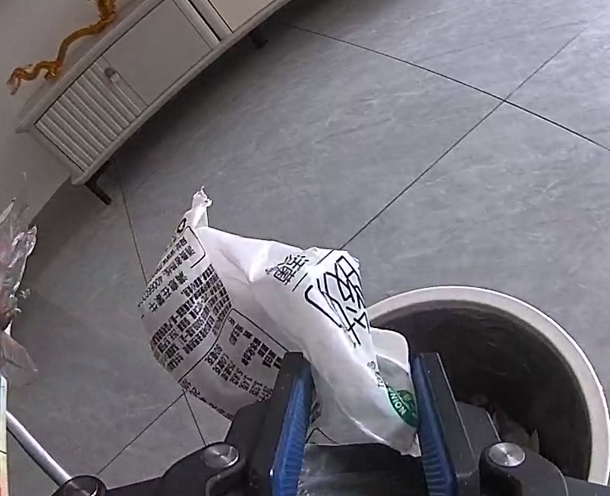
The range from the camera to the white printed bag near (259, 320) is 12 centimeters.
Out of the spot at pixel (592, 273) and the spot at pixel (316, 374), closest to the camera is the spot at pixel (316, 374).
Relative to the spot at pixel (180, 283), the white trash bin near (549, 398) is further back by 18 centimeters.
